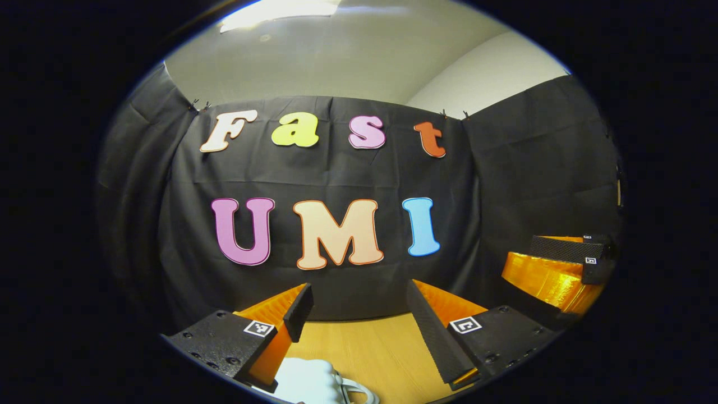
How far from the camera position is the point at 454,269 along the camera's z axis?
74.1cm

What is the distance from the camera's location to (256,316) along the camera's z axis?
0.239ft

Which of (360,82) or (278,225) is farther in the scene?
(360,82)

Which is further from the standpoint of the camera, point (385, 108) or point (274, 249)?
point (385, 108)

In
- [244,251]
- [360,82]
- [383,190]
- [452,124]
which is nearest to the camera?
[244,251]

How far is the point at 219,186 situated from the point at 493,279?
1.374 meters

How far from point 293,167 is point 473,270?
3.254ft

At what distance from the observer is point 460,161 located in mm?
868

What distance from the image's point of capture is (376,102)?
849mm

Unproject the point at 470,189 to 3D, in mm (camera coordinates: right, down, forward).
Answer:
(598, -95, 822)

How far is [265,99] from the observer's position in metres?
0.730

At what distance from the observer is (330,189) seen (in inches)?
27.40

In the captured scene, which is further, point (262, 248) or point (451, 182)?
point (451, 182)

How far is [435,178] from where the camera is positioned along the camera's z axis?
827mm

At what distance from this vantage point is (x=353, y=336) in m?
0.507

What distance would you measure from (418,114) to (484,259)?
98.2cm

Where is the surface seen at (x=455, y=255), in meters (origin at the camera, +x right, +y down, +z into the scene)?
(0.473, 0.274, 0.756)

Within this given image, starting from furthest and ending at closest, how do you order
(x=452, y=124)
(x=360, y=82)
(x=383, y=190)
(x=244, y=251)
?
(x=360, y=82) > (x=452, y=124) > (x=383, y=190) > (x=244, y=251)

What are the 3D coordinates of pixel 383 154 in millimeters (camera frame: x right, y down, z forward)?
(113, -268, 786)

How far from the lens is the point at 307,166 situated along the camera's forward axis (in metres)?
0.697

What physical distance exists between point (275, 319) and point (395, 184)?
74.4 centimetres

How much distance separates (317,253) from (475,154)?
1035 millimetres

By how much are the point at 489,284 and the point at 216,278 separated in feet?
4.191
